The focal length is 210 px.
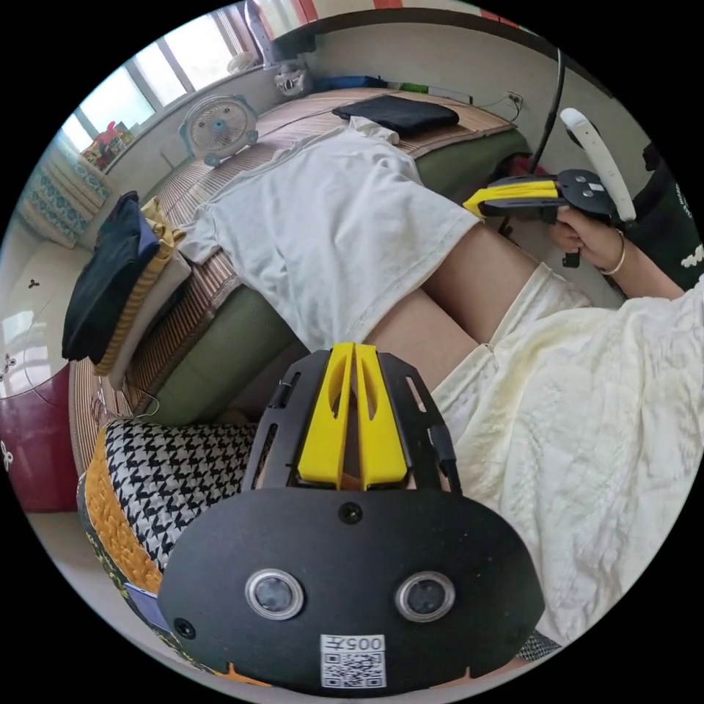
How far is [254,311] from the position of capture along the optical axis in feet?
1.323

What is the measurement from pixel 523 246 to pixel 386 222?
131.8 cm

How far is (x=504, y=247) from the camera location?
258 millimetres

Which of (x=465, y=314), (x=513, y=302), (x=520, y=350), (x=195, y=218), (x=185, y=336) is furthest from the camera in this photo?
(x=195, y=218)

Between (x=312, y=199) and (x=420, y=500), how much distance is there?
1.893ft

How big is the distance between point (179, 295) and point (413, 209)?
576mm

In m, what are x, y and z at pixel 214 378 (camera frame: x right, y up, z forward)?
(-0.320, -0.050, 0.410)

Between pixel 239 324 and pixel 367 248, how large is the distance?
302 millimetres

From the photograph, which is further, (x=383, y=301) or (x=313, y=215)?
(x=313, y=215)

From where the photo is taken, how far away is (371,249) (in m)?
0.307

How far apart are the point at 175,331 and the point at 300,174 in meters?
0.547

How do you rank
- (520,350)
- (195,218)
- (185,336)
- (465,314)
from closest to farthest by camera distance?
1. (520,350)
2. (465,314)
3. (185,336)
4. (195,218)

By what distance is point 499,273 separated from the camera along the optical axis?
0.850 ft

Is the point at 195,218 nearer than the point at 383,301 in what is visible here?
No

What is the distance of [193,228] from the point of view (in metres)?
0.440

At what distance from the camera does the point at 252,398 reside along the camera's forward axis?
26.91 inches

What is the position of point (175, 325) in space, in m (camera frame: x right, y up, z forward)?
(-0.448, 0.076, 0.401)

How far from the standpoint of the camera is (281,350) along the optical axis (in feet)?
1.639

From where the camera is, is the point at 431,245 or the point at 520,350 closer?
the point at 520,350

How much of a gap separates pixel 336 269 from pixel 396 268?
9.5 centimetres

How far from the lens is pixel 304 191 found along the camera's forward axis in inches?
16.91

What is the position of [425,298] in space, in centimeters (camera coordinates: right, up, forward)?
(10.8, 8.6, 29.3)

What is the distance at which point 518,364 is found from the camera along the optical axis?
19.6 centimetres
